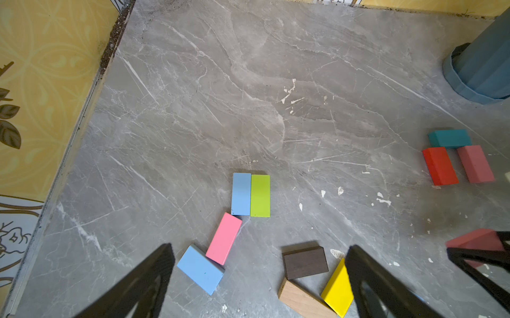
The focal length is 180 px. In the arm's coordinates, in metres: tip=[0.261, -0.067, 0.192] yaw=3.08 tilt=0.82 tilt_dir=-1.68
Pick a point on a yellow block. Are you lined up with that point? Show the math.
Yellow block: pixel (338, 289)
Spot straight below the gripper: (250, 234)
Offset right in the image ≈ 0.118 m
Offset up in the image ≈ -0.065 m
Image right, in the arm's axes = (cos(yaw), sin(yaw)) = (cos(3.08), sin(3.08)) = (-0.998, 0.062)
Image up, in the arm's axes = (-sin(yaw), cos(yaw)) = (-0.062, -0.998)
Move = offset right * image right + offset up * image up = 0.118 * (-0.998, 0.062) + (-0.065) * (-0.062, -0.998) = (-0.114, 0.072) m
New position = tip + move = (0.261, -0.067) + (-0.114, 0.072) = (0.147, 0.005) m
Length of the move = sqrt((-0.114)^2 + 0.072^2) = 0.135 m
Lined up (within 0.02 m)? 0.135 >= 0.02, so no
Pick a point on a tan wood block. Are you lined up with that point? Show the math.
Tan wood block: pixel (301, 301)
Spot straight below the gripper: (250, 234)
Offset right in the image ≈ 0.067 m
Offset up in the image ≈ -0.078 m
Image right, in the arm's axes = (cos(yaw), sin(yaw)) = (cos(3.08), sin(3.08)) = (-0.998, 0.062)
Image up, in the arm's axes = (-sin(yaw), cos(yaw)) = (-0.062, -0.998)
Move = offset right * image right + offset up * image up = 0.067 * (-0.998, 0.062) + (-0.078) * (-0.062, -0.998) = (-0.062, 0.082) m
New position = tip + move = (0.261, -0.067) + (-0.062, 0.082) = (0.199, 0.015) m
Length of the move = sqrt((-0.062)^2 + 0.082^2) = 0.103 m
Lined up (within 0.02 m)? 0.103 >= 0.02, so no
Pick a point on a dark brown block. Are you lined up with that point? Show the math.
Dark brown block: pixel (305, 261)
Spot straight below the gripper: (250, 234)
Offset right in the image ≈ 0.076 m
Offset up in the image ≈ -0.034 m
Image right, in the arm's axes = (cos(yaw), sin(yaw)) = (cos(3.08), sin(3.08)) = (-0.998, 0.062)
Image up, in the arm's axes = (-sin(yaw), cos(yaw)) = (-0.062, -0.998)
Move = offset right * image right + offset up * image up = 0.076 * (-0.998, 0.062) + (-0.034) * (-0.062, -0.998) = (-0.074, 0.039) m
New position = tip + move = (0.261, -0.067) + (-0.074, 0.039) = (0.187, -0.028) m
Length of the move = sqrt((-0.074)^2 + 0.039^2) = 0.084 m
Lined up (within 0.02 m)? 0.084 >= 0.02, so no
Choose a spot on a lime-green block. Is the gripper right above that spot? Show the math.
Lime-green block: pixel (260, 196)
Spot straight below the gripper: (250, 234)
Offset right in the image ≈ 0.015 m
Offset up in the image ≈ 0.051 m
Image right, in the arm's axes = (cos(yaw), sin(yaw)) = (cos(3.08), sin(3.08)) = (-0.998, 0.062)
Image up, in the arm's axes = (-sin(yaw), cos(yaw)) = (-0.062, -0.998)
Move = offset right * image right + offset up * image up = 0.015 * (-0.998, 0.062) + 0.051 * (-0.062, -0.998) = (-0.018, -0.050) m
New position = tip + move = (0.261, -0.067) + (-0.018, -0.050) = (0.243, -0.117) m
Length of the move = sqrt((-0.018)^2 + (-0.050)^2) = 0.053 m
Lined up (within 0.02 m)? 0.053 >= 0.02, so no
